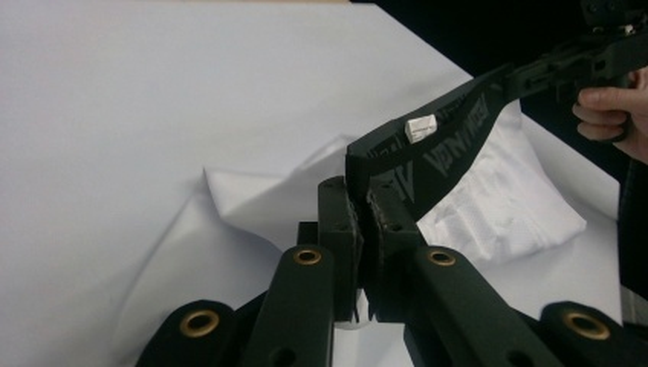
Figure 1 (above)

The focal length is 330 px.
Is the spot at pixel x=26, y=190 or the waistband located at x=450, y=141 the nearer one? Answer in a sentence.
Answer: It looks like the spot at pixel x=26, y=190 is nearer.
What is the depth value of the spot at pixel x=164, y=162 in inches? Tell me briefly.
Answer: 7.9 inches from the camera.
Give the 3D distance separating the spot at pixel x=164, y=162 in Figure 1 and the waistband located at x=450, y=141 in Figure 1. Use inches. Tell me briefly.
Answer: Roughly 7.0 inches in a straight line.
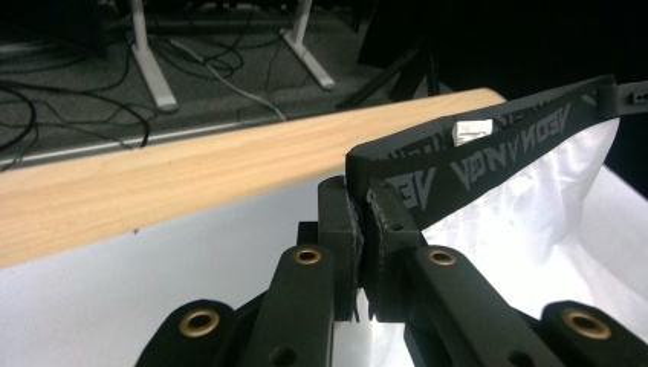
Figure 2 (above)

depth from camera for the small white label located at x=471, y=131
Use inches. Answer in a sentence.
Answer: The camera is 8.6 inches from the small white label located at x=471, y=131.
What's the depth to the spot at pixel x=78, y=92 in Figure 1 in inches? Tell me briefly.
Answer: Roughly 8.2 inches from the viewpoint.
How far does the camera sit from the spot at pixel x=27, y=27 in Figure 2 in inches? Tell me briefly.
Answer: About 45.6 inches.
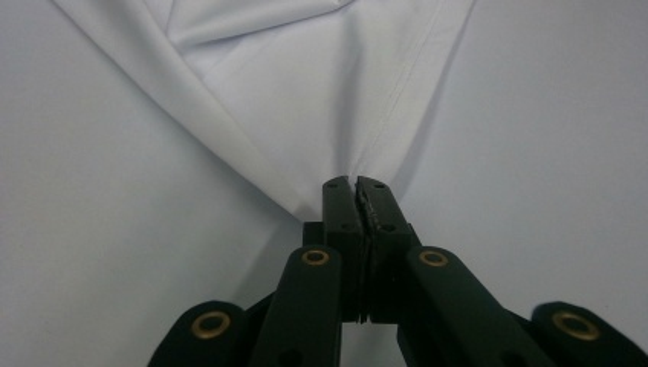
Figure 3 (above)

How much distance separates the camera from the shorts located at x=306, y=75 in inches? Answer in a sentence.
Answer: I'd estimate 5.5 inches.
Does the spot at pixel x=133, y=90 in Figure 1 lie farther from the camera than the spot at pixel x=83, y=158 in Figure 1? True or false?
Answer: true
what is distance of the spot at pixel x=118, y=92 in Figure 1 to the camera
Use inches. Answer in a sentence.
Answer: The depth is 8.7 inches.
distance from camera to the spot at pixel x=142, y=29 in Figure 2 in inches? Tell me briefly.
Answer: Close to 53.2 inches.
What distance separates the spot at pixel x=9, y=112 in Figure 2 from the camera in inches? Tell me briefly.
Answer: About 42.3 inches from the camera.
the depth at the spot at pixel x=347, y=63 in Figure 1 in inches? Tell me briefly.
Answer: Roughly 15.5 inches from the viewpoint.
